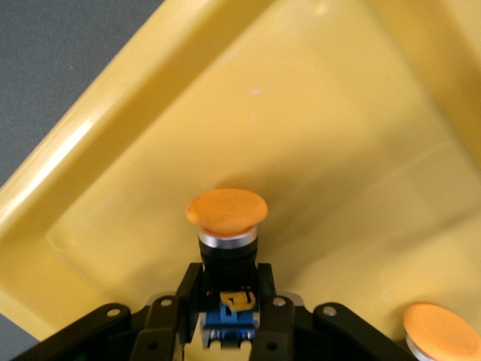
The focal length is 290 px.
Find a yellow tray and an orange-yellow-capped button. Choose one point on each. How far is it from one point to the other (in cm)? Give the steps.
Yellow tray: pixel (334, 109), depth ≈ 14.3 cm
Orange-yellow-capped button: pixel (226, 212), depth ≈ 13.2 cm
Offset in the image plane ≈ 7.3 cm
Depth offset = 14.3 − 13.2 = 1.1 cm
Straight-line distance = √(offset in the image plane² + depth offset²) = √(7.3² + 1.1²) = 7.4 cm
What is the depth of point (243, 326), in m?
0.142
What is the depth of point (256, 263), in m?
0.174
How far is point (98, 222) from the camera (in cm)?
16.9
